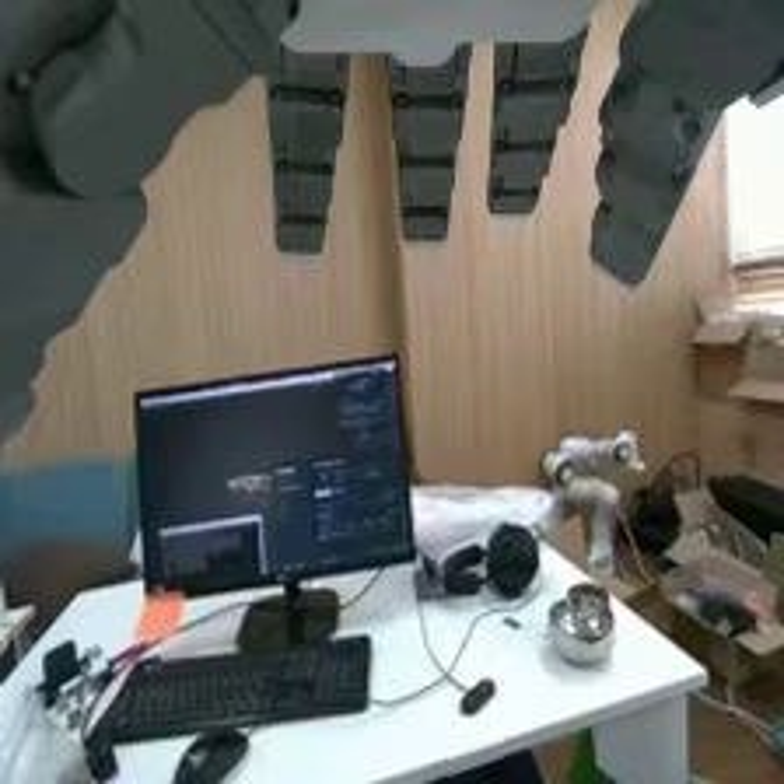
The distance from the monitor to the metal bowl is 24.0 inches.
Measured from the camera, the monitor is 38.4 inches away.
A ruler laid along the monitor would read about 20.7 inches.
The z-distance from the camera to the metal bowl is 32.0 inches.
